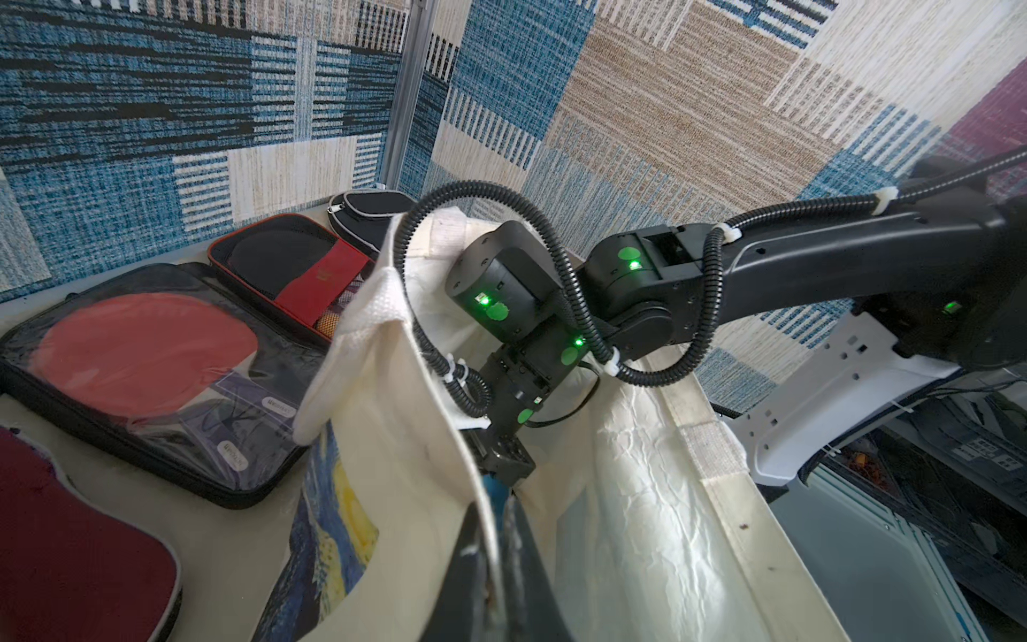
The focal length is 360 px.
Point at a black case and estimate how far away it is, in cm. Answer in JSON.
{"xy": [158, 444], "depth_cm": 30.5}
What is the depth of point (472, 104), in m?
0.690
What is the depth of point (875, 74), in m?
0.462
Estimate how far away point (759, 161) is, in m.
0.544
